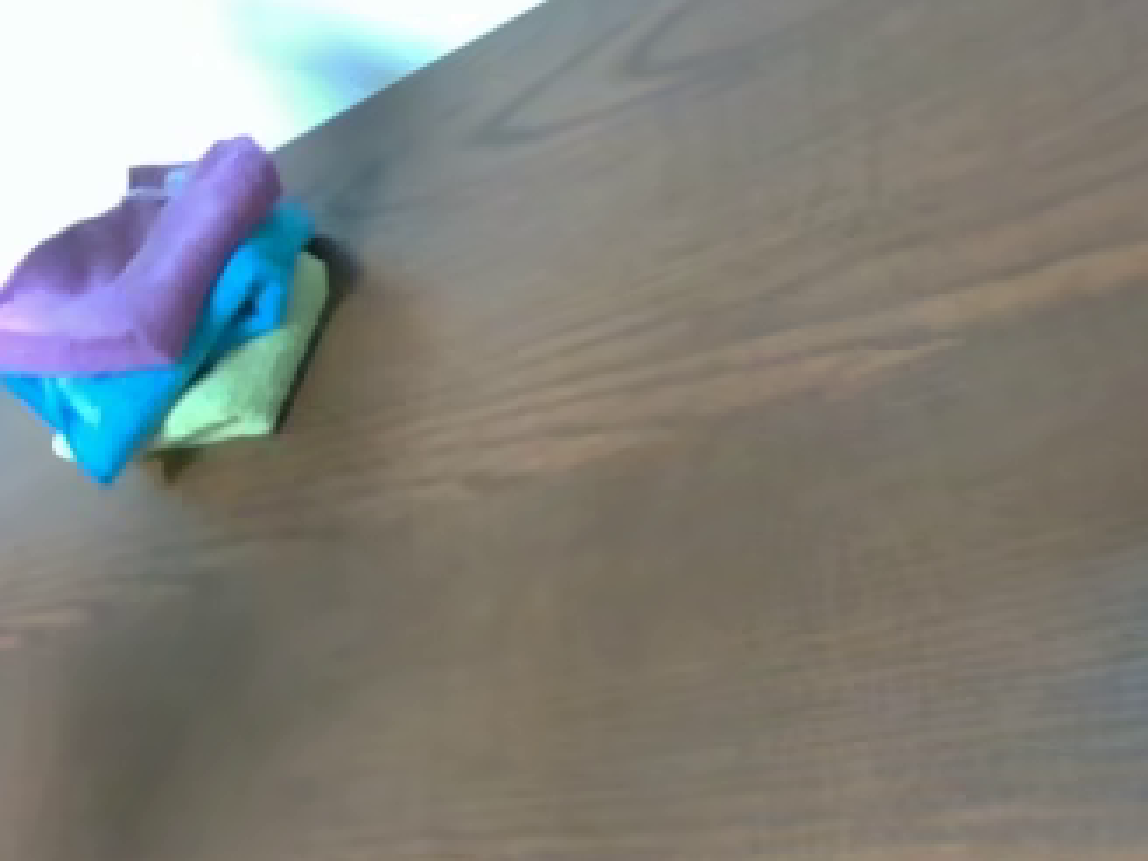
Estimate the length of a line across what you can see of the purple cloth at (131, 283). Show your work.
Real size ≈ 15.7 cm
Edge pixels: (23, 369), (273, 172)
Apparent size = √((273 - 23)² + (369 - 172)²) = 318 px
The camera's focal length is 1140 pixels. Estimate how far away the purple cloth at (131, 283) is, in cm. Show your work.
Depth = focal length × real size / apparent size = 1140 × 15.7 / 318 = 56.3 cm
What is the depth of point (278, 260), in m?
0.547
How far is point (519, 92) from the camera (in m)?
0.595
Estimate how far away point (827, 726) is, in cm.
31.8
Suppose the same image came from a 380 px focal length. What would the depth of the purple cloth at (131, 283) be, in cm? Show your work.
Depth = focal length × real size / apparent size = 380 × 15.7 / 318 = 18.8 cm
